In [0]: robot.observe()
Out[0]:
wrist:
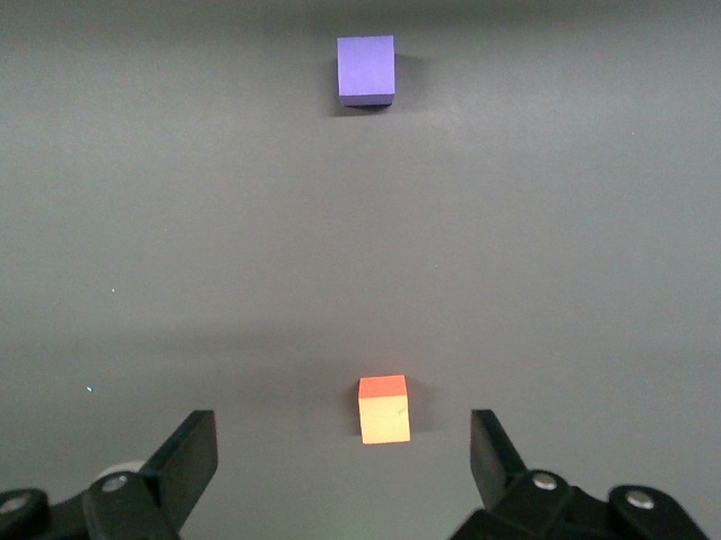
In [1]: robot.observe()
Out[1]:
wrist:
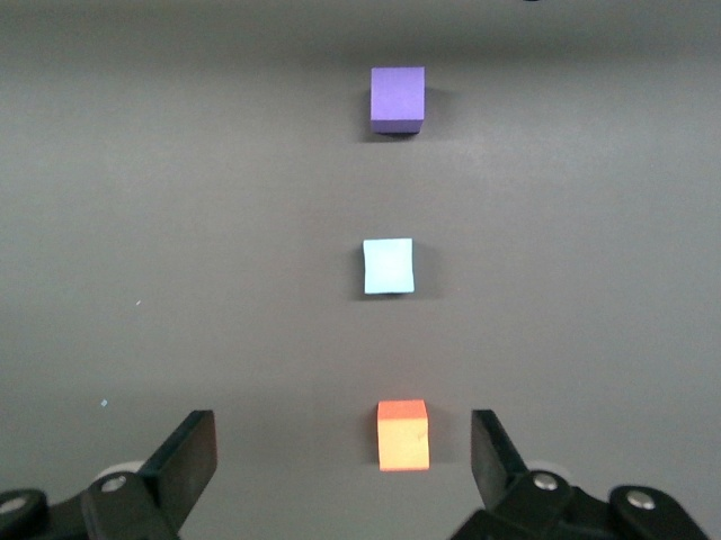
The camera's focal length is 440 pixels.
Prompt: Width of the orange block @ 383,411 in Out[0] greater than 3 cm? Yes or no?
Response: yes

